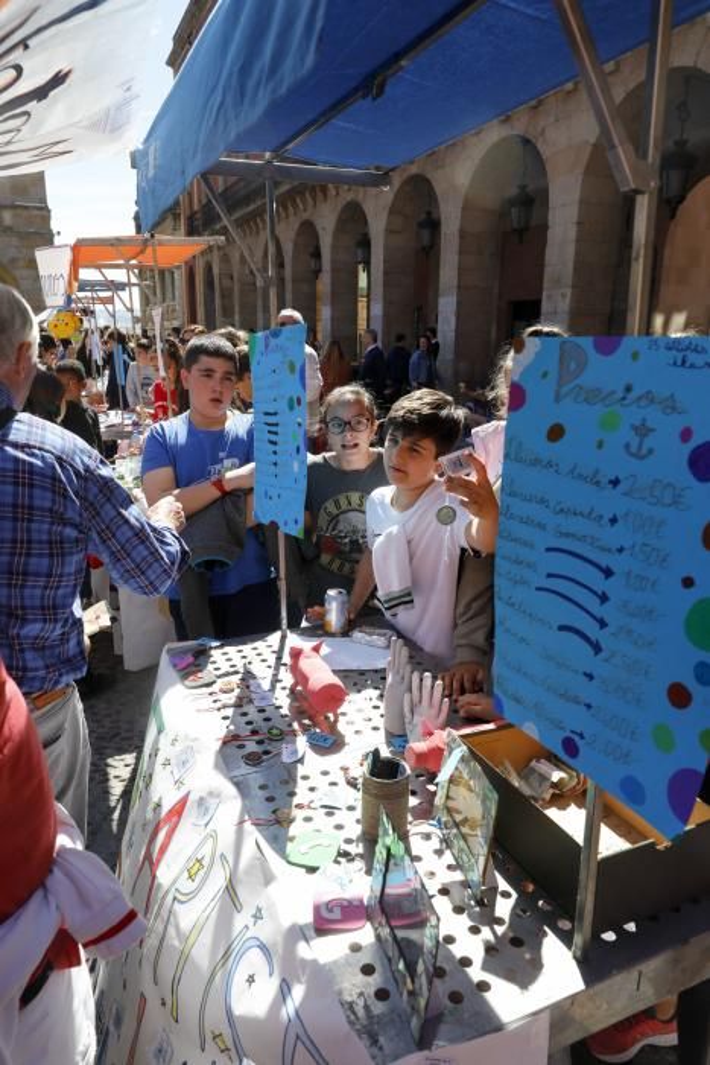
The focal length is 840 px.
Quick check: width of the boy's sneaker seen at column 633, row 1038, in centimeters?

8.0 cm

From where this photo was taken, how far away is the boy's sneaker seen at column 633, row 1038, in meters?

1.678 m

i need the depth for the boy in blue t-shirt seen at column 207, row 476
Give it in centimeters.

240.8 cm

